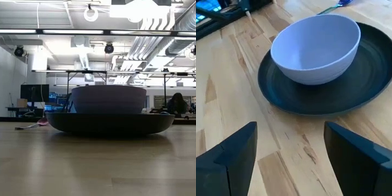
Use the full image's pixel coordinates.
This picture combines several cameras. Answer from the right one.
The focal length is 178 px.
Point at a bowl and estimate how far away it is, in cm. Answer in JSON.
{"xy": [316, 46], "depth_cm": 37.0}
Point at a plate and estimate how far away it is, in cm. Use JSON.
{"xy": [371, 71], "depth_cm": 31.9}
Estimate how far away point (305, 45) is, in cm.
37.2
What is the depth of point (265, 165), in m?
0.284
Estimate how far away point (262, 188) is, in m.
0.265
